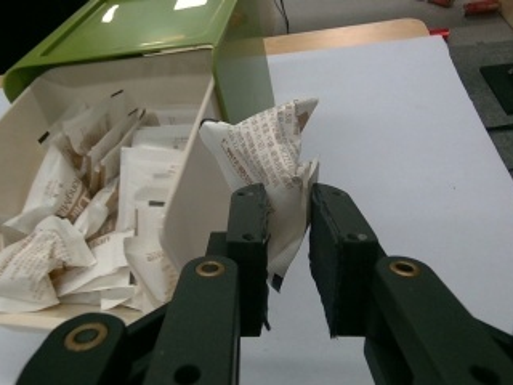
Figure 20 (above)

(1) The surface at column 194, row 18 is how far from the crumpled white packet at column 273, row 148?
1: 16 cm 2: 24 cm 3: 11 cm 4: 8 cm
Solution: 1
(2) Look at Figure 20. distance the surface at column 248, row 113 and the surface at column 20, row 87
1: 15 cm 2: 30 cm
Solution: 1
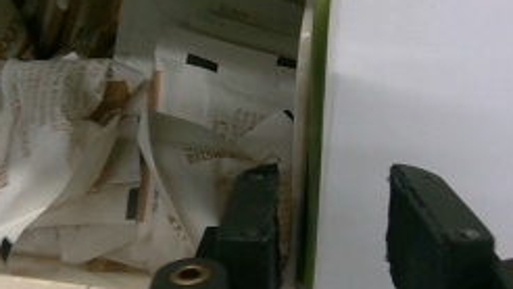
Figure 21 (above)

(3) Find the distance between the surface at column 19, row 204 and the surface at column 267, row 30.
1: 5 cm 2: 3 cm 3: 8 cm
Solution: 3
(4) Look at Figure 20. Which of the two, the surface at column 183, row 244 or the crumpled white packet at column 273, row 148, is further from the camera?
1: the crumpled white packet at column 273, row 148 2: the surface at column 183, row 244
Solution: 2
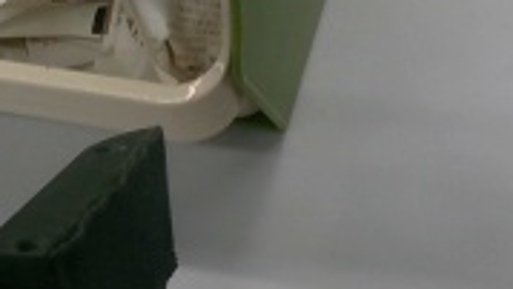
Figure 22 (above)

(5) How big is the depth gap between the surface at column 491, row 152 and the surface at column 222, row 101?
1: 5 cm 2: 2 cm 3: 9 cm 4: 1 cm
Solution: 1
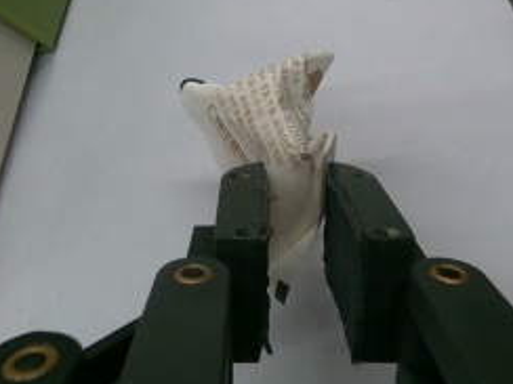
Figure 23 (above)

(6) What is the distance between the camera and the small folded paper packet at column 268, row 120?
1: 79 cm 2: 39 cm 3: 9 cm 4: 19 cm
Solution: 3
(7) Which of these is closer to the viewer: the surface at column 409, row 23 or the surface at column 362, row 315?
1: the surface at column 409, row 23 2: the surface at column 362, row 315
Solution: 2
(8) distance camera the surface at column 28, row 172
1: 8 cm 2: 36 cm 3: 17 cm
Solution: 3
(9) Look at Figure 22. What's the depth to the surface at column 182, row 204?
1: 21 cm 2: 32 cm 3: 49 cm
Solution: 1
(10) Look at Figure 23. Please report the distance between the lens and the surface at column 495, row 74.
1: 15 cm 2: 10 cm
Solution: 1
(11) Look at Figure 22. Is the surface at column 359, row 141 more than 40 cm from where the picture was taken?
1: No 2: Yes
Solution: 1
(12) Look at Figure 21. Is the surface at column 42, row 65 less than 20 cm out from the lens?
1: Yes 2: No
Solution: 1
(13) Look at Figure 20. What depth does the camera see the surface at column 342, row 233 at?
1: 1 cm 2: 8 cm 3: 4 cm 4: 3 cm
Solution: 2
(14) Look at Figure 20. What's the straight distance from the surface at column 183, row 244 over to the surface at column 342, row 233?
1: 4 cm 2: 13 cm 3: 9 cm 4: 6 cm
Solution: 3
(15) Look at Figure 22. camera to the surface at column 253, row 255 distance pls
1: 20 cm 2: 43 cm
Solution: 1
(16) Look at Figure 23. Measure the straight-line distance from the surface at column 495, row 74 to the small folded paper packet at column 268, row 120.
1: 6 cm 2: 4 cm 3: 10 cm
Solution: 3
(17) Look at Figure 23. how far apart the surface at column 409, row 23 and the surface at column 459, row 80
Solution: 3 cm
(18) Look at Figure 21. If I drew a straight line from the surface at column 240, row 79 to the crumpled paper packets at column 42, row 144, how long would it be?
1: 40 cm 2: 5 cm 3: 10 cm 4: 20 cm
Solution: 2
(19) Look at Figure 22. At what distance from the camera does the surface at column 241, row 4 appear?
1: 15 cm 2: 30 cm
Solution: 1
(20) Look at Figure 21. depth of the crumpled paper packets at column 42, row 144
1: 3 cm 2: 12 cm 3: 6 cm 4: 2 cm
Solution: 2
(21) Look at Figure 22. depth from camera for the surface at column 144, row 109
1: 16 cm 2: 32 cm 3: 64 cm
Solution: 1
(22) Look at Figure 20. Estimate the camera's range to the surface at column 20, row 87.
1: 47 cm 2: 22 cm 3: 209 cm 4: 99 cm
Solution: 2
